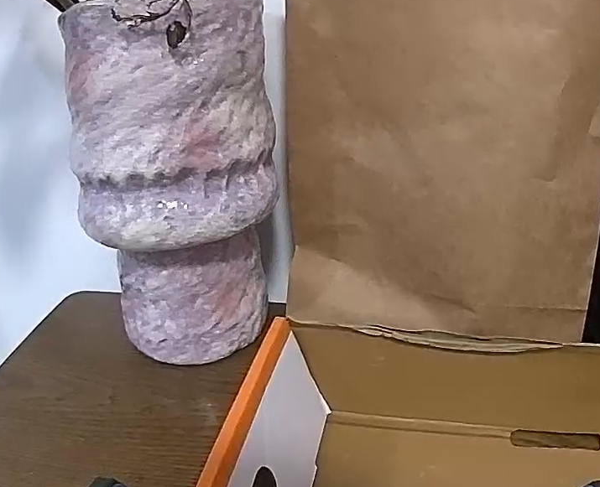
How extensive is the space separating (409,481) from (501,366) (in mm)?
78

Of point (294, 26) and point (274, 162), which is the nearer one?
point (294, 26)

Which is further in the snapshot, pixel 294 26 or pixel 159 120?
pixel 294 26

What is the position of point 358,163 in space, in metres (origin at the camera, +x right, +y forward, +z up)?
(0.035, 0.316, 0.050)

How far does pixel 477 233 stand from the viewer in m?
0.298

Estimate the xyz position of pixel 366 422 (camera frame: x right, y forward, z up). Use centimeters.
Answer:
(3.7, 27.9, -10.1)

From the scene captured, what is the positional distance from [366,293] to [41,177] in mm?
314

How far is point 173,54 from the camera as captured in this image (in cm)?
24.9

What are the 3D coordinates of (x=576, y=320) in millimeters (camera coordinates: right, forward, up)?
(178, 298, -45)

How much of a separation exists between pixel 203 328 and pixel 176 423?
0.066 metres

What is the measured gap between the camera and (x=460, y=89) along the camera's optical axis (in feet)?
0.917

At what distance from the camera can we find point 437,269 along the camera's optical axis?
31.3cm

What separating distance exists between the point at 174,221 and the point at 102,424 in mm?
132

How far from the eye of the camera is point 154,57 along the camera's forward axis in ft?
0.809

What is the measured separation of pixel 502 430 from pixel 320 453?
0.106 meters

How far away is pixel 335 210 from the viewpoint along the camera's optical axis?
0.335 metres

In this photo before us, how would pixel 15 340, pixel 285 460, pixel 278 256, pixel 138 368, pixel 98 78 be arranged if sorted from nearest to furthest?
pixel 285 460 → pixel 98 78 → pixel 138 368 → pixel 278 256 → pixel 15 340

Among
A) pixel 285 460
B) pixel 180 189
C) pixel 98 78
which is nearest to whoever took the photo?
pixel 285 460

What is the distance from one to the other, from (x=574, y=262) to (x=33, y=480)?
1.152ft

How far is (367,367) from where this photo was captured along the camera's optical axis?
26.6cm

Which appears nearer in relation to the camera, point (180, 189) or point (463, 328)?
point (180, 189)

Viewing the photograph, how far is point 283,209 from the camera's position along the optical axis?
1.237 feet

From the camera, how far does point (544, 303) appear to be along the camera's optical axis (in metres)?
0.299
